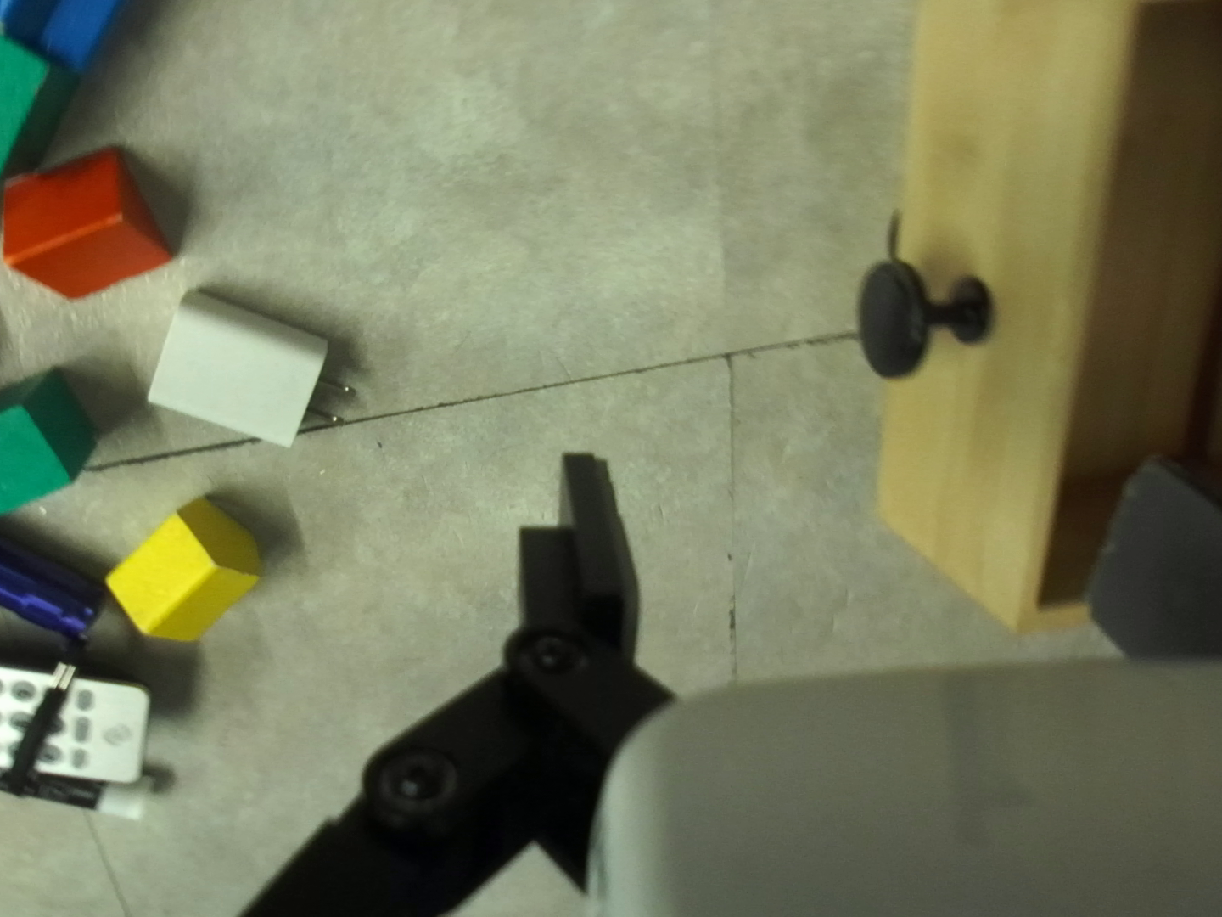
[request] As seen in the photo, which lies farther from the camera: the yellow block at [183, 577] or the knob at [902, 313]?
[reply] the yellow block
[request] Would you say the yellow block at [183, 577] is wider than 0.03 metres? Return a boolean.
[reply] true
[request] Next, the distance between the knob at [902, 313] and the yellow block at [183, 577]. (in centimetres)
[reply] roughly 25.0 centimetres
